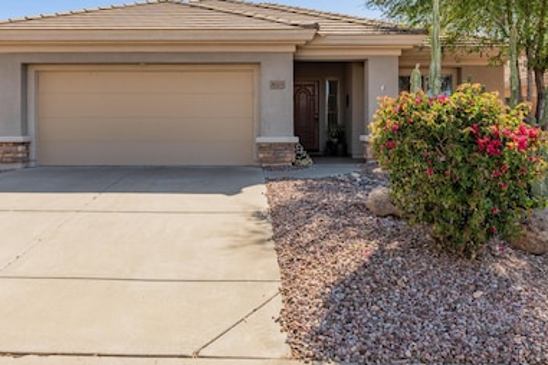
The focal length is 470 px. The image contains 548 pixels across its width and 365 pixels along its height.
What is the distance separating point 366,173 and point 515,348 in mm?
6589

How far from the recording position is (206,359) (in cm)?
328

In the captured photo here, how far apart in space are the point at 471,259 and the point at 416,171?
0.98 meters

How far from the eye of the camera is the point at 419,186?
439cm

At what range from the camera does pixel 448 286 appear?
4135mm

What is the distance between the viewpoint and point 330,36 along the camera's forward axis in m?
11.1

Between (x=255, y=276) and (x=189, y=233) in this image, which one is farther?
(x=189, y=233)

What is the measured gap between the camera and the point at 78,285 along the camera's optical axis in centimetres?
440

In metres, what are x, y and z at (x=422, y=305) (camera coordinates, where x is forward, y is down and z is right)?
(3.89, 0.96, 1.17)

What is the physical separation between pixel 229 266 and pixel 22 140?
7.87 metres

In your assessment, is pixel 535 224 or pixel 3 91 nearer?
pixel 535 224

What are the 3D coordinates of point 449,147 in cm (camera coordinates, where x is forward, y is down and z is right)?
(419, -32, 153)

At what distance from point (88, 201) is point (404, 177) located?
509 cm

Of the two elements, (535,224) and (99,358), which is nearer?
(99,358)

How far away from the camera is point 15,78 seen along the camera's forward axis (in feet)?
34.1

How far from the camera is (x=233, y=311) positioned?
3973mm

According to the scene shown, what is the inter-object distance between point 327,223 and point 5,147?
8.19 metres

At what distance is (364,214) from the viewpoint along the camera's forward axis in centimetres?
624

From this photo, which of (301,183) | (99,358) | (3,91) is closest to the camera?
(99,358)

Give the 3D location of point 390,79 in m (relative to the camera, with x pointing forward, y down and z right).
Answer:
(11.45, -2.51, 2.82)

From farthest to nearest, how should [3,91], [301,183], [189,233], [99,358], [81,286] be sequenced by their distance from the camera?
[3,91]
[301,183]
[189,233]
[81,286]
[99,358]

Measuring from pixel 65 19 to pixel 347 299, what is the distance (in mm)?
10027

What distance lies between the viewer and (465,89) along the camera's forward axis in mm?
4576
